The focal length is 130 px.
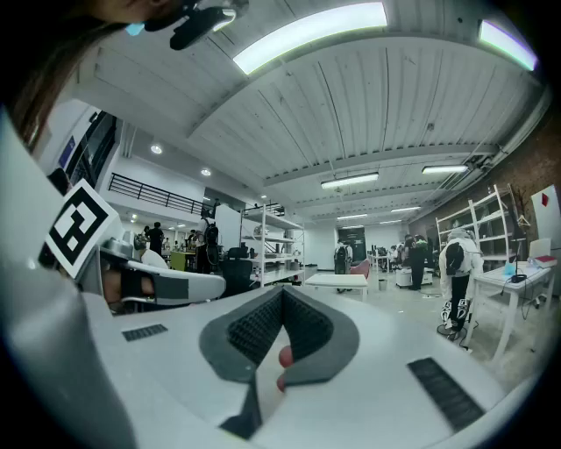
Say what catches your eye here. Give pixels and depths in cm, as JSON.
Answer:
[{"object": "pink chair", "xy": [359, 269], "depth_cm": 329.6}, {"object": "white table", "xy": [337, 283], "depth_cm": 151.6}]

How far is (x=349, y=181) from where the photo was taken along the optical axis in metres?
2.536

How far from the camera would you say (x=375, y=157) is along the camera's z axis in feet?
6.722

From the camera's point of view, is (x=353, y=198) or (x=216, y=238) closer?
(x=216, y=238)

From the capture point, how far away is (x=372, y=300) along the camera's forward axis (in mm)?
2367

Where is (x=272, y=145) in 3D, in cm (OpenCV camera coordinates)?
(-17.5, -132.4, 216.9)

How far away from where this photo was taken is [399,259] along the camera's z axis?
182.63 inches

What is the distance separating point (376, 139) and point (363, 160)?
17.77 inches

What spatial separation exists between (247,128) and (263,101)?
53.0cm

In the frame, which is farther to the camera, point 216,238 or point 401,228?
point 401,228

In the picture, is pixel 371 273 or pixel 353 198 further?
pixel 371 273

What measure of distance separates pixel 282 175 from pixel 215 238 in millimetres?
2048

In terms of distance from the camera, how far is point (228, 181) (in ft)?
24.216

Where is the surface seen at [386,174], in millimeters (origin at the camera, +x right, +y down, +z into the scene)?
(2623, -1136, 2714)

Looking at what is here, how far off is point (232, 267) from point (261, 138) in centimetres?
223.0

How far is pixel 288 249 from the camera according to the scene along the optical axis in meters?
4.081

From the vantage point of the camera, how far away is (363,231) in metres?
6.192

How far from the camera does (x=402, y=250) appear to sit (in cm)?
462.6
